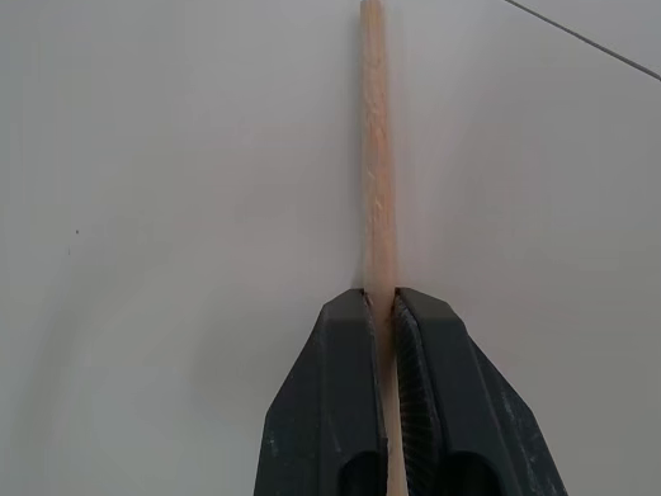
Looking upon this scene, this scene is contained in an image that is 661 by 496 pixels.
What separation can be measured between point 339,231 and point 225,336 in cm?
3.3

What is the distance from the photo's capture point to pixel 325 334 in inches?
2.99

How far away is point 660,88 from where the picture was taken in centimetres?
12.0

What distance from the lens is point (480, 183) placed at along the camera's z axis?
0.110 m

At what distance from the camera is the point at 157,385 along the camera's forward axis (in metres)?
0.106

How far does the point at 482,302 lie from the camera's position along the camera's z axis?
104 mm

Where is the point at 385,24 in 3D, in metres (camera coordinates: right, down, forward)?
(0.013, -0.051, 0.116)

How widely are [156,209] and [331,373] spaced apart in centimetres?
6.3

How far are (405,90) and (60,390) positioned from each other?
100 mm

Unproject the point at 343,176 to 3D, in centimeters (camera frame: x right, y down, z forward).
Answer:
(0.3, -1.5, 10.9)

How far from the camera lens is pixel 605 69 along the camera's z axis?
0.120 m

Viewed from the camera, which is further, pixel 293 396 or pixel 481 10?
pixel 481 10

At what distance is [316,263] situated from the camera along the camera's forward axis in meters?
0.106

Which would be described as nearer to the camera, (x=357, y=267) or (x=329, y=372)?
(x=329, y=372)

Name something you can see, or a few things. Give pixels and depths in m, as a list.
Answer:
- wooden chopstick (372, 152): 0.109 m

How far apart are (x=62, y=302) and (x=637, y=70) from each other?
14.4 cm

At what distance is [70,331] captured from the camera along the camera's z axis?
109mm
